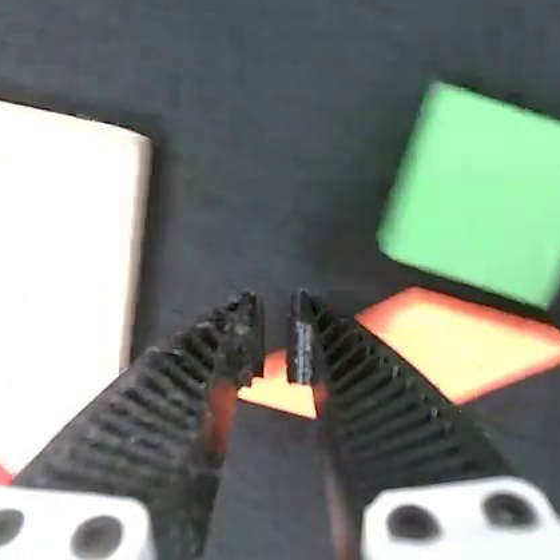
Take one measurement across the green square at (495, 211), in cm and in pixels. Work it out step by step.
Real size ~ 3.7 cm
Edge pixels: (472, 283), (529, 110)
Apparent size = sqrt((529 - 472)**2 + (283 - 110)**2) = 182 px
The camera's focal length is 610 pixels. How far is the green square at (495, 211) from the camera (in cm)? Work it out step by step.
Distance = focal length * real size / apparent size = 610 * 3.7 / 182 = 12.4 cm
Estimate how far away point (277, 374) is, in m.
0.141
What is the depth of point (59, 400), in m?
0.149
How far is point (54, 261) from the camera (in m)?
0.136
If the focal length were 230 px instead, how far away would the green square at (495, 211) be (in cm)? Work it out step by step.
Distance = focal length * real size / apparent size = 230 * 3.7 / 182 = 4.7 cm
